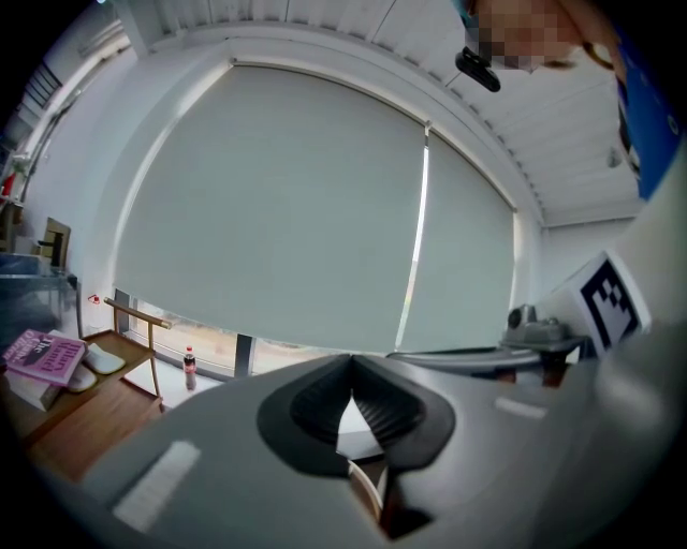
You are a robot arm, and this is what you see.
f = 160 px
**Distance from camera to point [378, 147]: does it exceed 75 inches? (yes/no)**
no

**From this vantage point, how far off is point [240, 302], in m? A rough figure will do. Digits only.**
0.64

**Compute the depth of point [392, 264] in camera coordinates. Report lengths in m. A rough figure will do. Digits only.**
0.89

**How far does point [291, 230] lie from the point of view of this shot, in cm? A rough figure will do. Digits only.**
72

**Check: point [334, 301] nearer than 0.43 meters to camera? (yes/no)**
no

